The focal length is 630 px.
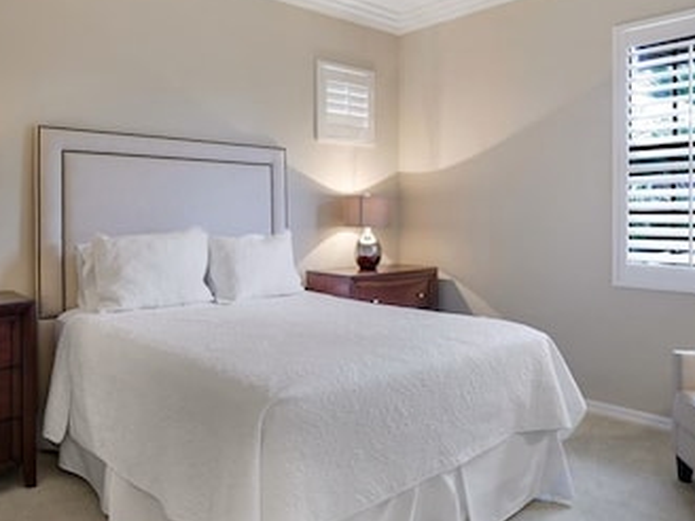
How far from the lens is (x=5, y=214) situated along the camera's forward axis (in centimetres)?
346

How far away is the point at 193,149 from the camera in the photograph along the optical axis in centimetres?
410

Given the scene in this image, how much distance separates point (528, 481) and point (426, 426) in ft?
2.85

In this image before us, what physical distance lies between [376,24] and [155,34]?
1963 mm

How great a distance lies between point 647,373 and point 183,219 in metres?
3.06

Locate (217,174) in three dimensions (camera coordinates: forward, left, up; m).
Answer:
(4.21, 0.87, 0.58)

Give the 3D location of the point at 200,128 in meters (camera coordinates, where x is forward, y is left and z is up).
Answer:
(4.21, 0.99, 0.90)

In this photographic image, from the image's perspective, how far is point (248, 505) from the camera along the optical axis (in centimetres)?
188

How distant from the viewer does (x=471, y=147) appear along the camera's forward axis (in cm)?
484

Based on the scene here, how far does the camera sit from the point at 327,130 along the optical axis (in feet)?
16.1

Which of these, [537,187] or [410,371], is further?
[537,187]

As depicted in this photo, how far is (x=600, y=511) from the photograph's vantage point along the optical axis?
2860mm

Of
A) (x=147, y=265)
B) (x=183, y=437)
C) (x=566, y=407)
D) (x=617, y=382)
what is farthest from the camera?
(x=617, y=382)

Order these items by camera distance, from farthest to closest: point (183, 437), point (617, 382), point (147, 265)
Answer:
point (617, 382) > point (147, 265) > point (183, 437)

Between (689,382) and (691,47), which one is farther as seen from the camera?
(691,47)

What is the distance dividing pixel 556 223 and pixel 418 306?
120 centimetres

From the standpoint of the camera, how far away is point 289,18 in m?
4.65

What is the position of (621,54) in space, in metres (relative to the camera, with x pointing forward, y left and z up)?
(3.95, -1.75, 1.33)

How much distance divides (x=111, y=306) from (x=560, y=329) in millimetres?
2899

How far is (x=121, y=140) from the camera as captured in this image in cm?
377

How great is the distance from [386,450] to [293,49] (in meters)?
3.41

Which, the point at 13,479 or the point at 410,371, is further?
the point at 13,479

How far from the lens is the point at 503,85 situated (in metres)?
4.58
